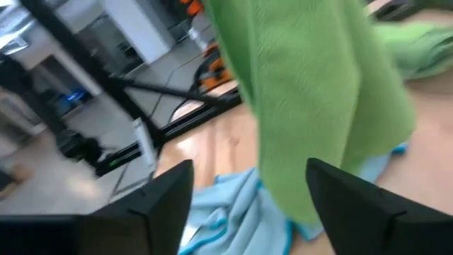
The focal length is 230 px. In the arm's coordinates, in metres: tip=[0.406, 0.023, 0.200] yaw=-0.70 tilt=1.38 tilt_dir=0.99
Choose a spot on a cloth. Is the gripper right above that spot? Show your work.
Cloth: at (304, 92)
Where the gripper would land: below the picture
Gap right in the picture ≈ 0.041 m
Gap up in the picture ≈ 0.063 m
Picture right, in the arm's axes = (cos(yaw), sin(yaw)) = (cos(-0.70), sin(-0.70)) = (0.765, -0.644)
Picture up, in the arm's axes = (-sin(yaw), cos(yaw)) = (0.644, 0.765)
Move = gap right · picture right + gap up · picture up = 0.041 · (0.765, -0.644) + 0.063 · (0.644, 0.765) = (0.072, 0.022) m
Goal = tip + move = (0.406, 0.023) + (0.072, 0.022) = (0.478, 0.045) m
Distance to move = √(0.072² + 0.022²) = 0.075 m
Lined up (within 0.02 m)? 0.075 ≥ 0.02, so no
